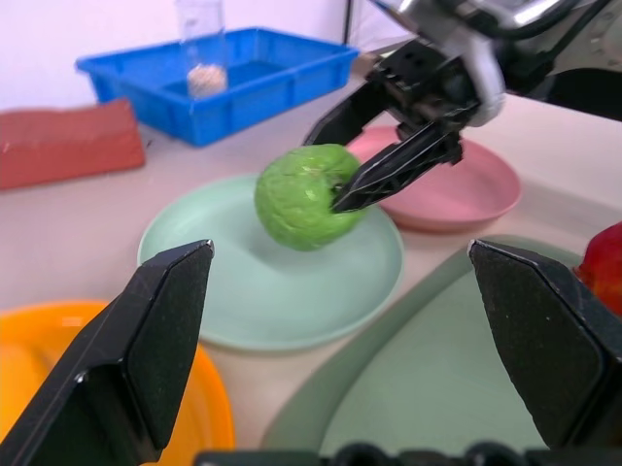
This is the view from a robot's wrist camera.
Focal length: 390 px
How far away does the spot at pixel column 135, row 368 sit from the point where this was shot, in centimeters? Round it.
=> The camera is 6 centimeters from the spot at pixel column 135, row 368.
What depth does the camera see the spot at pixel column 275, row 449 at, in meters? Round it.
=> 0.18 meters, roughly.
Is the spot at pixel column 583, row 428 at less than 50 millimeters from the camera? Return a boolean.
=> false
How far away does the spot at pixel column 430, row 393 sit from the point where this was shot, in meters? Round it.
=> Approximately 0.21 meters.
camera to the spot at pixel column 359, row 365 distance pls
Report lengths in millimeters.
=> The camera is 223 millimeters from the spot at pixel column 359, row 365.
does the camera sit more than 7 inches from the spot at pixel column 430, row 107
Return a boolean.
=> true
